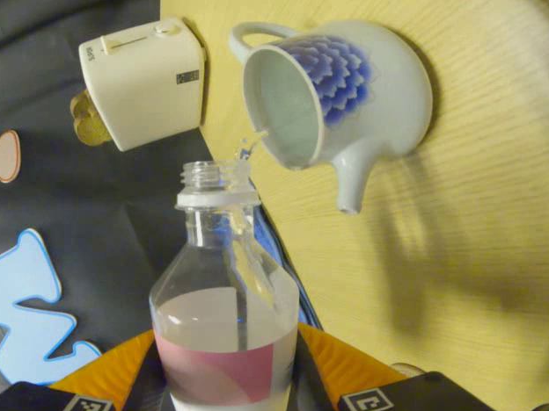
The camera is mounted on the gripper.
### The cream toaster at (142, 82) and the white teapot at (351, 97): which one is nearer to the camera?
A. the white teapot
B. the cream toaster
A

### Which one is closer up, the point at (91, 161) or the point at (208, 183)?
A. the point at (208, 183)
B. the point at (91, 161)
A

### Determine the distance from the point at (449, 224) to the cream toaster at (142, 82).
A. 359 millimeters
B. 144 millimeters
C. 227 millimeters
A

